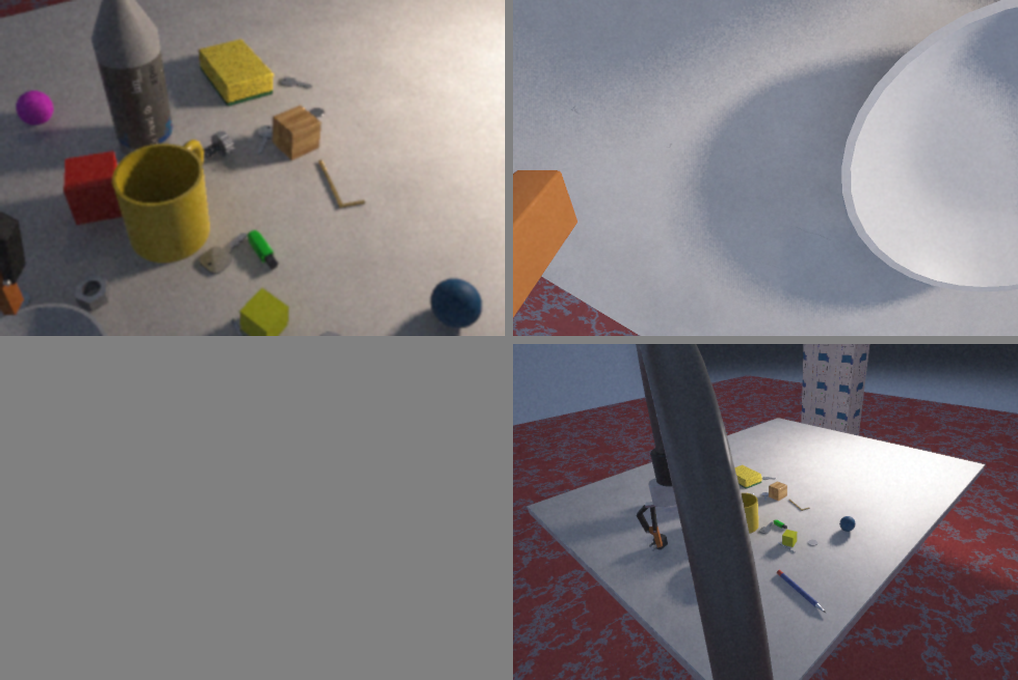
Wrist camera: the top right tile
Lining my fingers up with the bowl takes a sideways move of 2.7 inches right.
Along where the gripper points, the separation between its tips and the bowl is 2.5 inches.
